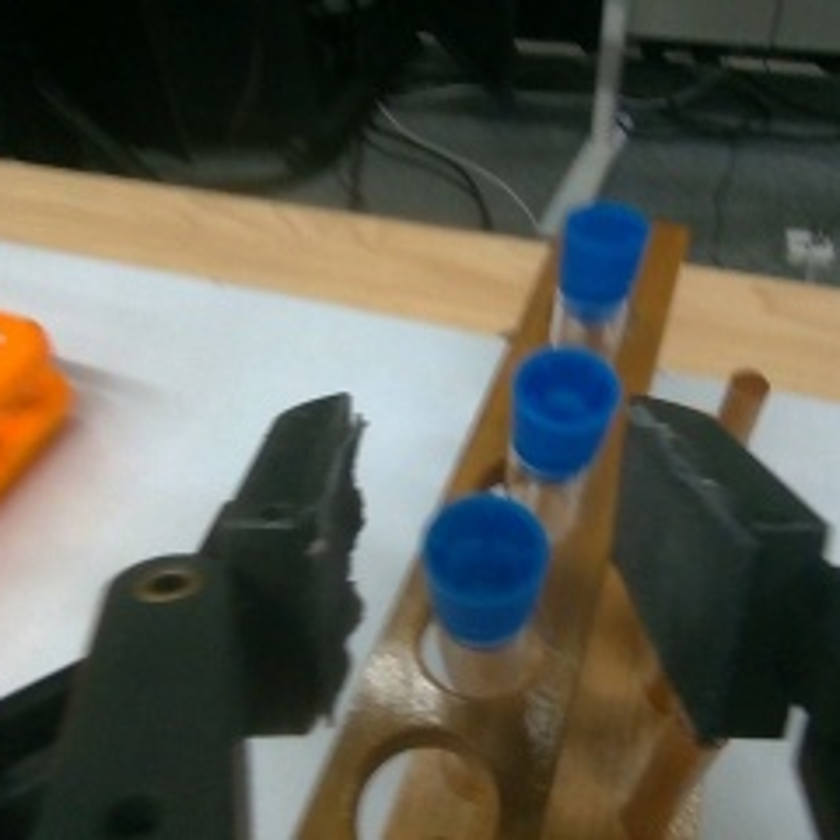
<question>I'm curious how wide the blue cap seen at (488, 537) is. Answer in a sentence.</question>
<answer>A gripper closing on the blue cap seen at (488, 537) needs an opening of about 1.5cm.</answer>
<question>Straight-line distance, the blue cap seen at (488, 537) to the blue-capped test tube seen at (607, 229)? Answer in a sentence.</question>
<answer>As the crow flies, the blue cap seen at (488, 537) to the blue-capped test tube seen at (607, 229) is 7.3cm.</answer>
<question>Identify whichever of the blue-capped test tube seen at (607, 229) and the blue cap seen at (488, 537) lies farther from the camera. Answer in a sentence.</question>
<answer>Between the blue-capped test tube seen at (607, 229) and the blue cap seen at (488, 537), the object deeper in the scene is the blue-capped test tube.</answer>
